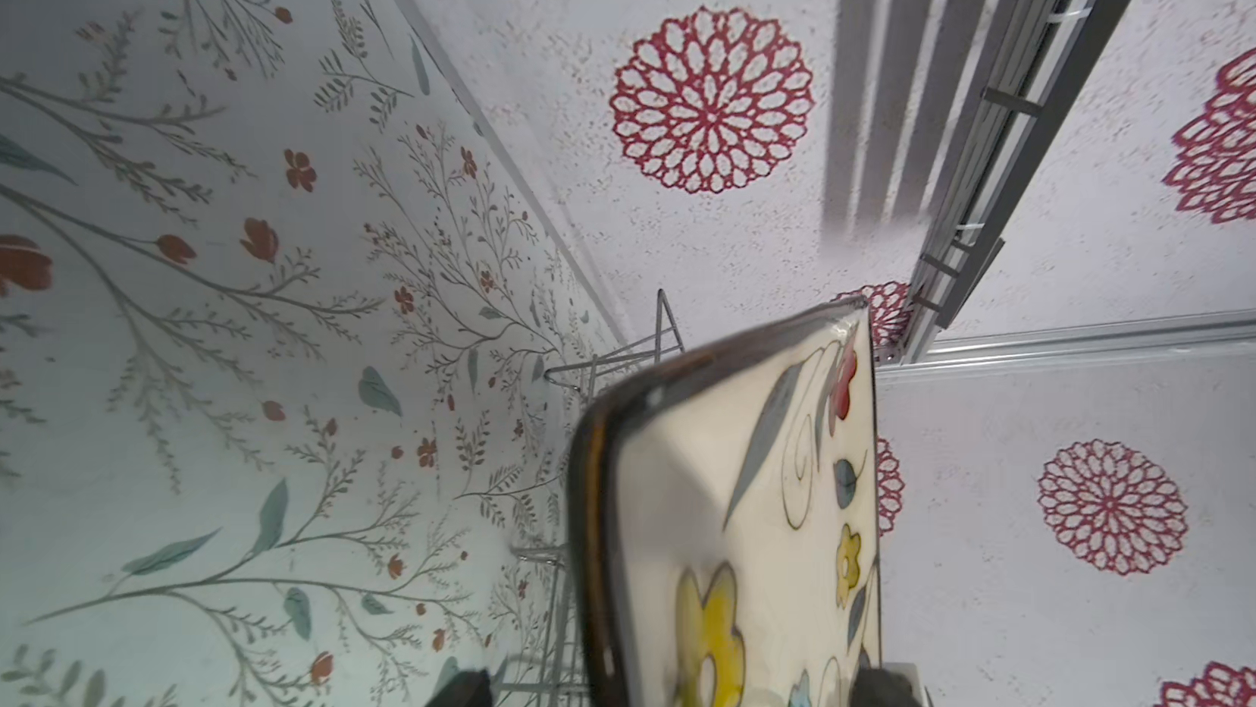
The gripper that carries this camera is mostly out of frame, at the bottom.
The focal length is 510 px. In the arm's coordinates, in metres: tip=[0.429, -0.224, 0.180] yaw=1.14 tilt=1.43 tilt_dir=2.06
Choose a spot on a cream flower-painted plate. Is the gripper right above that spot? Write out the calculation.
Cream flower-painted plate: pixel (682, 626)
Going straight down, the gripper lands at: (669, 701)
Gap right in the image ≈ -0.024 m (as if seen from straight overhead; perspective puts the point's pixel right of the landing spot)
Gap up in the image ≈ 0.011 m
Image right, in the arm's axes = (cos(yaw), sin(yaw)) = (cos(1.14), sin(1.14)) = (0.418, 0.909)
Image up, in the arm's axes = (-sin(yaw), cos(yaw)) = (-0.909, 0.418)
Move = gap right × image right + gap up × image up = -0.024 × (0.418, 0.909) + 0.011 × (-0.909, 0.418) = (-0.020, -0.017) m
New position = tip + move = (0.429, -0.224) + (-0.020, -0.017) = (0.409, -0.241) m
Distance to move = √((-0.020)² + (-0.017)²) = 0.026 m
Lined up (within 0.02 m)? 0.026 ≥ 0.02, so no
